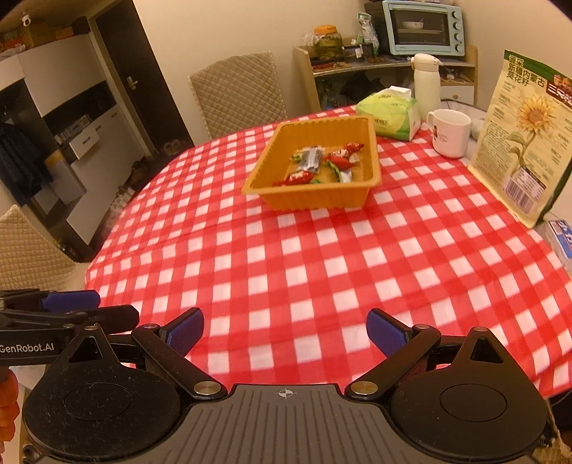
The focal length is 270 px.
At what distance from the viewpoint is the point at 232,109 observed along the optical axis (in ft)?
3.976

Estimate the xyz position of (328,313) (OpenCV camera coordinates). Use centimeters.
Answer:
(5.0, 8.1, 31.3)

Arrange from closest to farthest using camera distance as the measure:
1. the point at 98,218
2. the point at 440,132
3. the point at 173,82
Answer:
1. the point at 440,132
2. the point at 173,82
3. the point at 98,218

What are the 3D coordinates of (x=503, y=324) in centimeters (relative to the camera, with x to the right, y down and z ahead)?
(26.4, 9.5, 23.4)

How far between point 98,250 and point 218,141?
6.131ft

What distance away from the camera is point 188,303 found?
377mm

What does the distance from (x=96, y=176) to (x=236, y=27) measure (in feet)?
6.256

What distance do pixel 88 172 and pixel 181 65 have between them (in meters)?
1.490

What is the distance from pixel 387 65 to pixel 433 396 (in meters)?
1.286

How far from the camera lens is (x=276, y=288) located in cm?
35.9

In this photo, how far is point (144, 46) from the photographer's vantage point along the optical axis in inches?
82.12

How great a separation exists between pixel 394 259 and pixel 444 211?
133 mm

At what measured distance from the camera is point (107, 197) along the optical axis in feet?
7.160

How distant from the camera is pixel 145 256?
0.468 meters

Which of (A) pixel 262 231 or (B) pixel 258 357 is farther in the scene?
(A) pixel 262 231

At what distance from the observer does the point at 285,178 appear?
0.530m

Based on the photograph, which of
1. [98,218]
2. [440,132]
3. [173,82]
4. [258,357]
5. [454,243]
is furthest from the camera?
[98,218]

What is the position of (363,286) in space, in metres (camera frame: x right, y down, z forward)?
(0.098, 0.051, 0.328)

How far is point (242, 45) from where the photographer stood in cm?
112.6

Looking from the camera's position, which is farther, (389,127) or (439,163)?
(389,127)

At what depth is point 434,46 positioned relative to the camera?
0.888 meters

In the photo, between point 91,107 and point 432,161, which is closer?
point 432,161

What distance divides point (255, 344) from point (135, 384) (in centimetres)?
26.5
